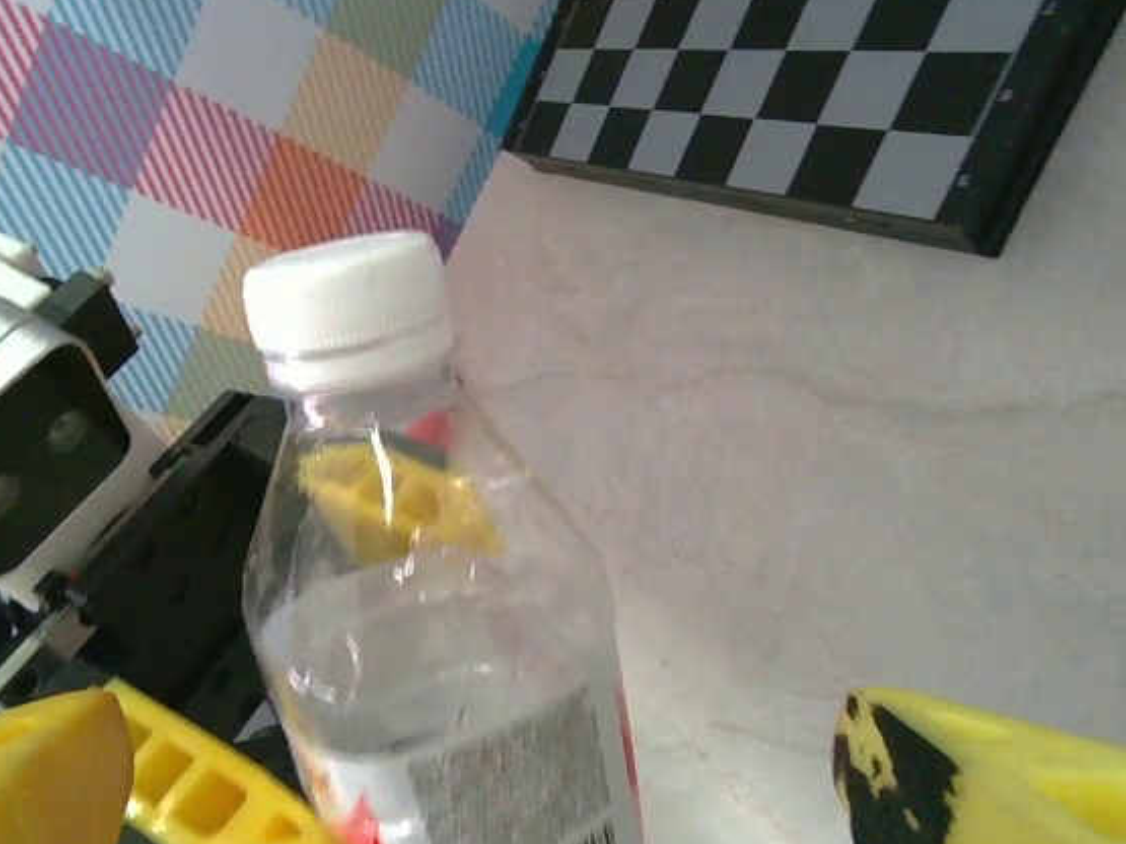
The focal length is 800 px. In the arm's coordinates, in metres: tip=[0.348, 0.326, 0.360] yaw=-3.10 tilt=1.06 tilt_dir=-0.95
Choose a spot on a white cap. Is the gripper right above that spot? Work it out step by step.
White cap: pixel (349, 291)
Spot straight below the gripper: (1070, 725)
Offset right in the picture ≈ -0.014 m
Offset up in the picture ≈ 0.060 m
Picture right, in the arm's axes = (cos(yaw), sin(yaw)) = (cos(-3.10), sin(-3.10)) = (-0.999, -0.042)
Picture up, in the arm's axes = (-sin(yaw), cos(yaw)) = (0.042, -0.999)
Move = offset right · picture right + offset up · picture up = -0.014 · (-0.999, -0.042) + 0.060 · (0.042, -0.999) = (0.017, -0.059) m
Goal = tip + move = (0.348, 0.326) + (0.017, -0.059) = (0.365, 0.267) m
Length of the move = √(0.017² + (-0.059)²) = 0.061 m
Lined up (within 0.02 m)? 0.061 ≥ 0.02, so no
